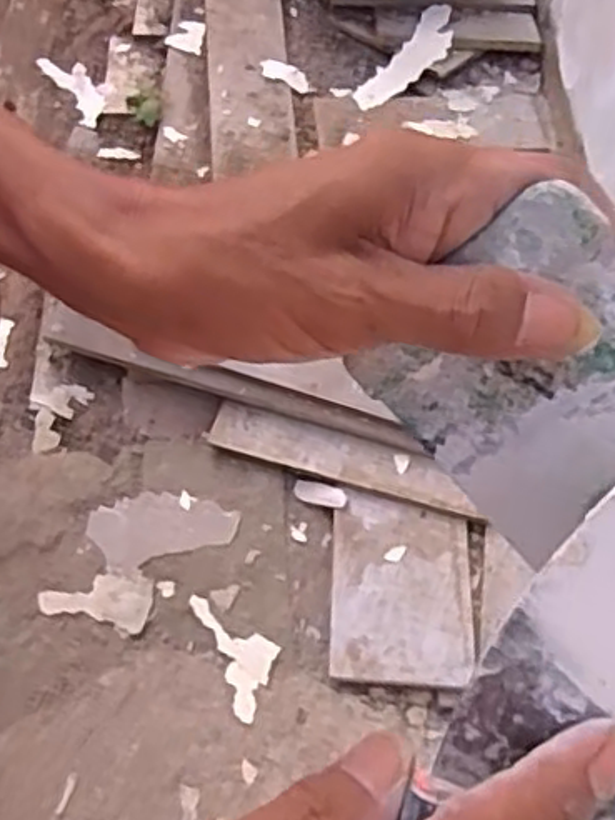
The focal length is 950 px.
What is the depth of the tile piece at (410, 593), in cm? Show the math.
Opposite edges: (398, 502), (398, 689)
True size ≈ 12.0 cm
Apparent size = 689 - 502 = 187 px
Depth = focal length × true size / apparent size = 950 × 12.0 / 187 = 61.0 cm
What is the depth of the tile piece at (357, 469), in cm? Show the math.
Opposite edges: (210, 428), (473, 507)
True size ≈ 18.9 cm
Apparent size = √((473 - 210)² + (507 - 428)²) = 275 px
Depth = focal length × true size / apparent size = 950 × 18.9 / 275 = 65.3 cm
